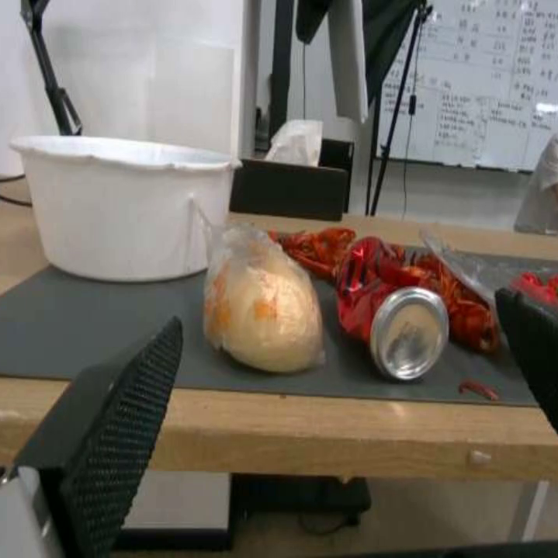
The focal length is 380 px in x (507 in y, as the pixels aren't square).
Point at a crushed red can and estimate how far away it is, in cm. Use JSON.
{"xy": [399, 326], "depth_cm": 24.2}
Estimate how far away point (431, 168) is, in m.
2.76
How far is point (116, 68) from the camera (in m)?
0.73
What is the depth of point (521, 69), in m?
2.48
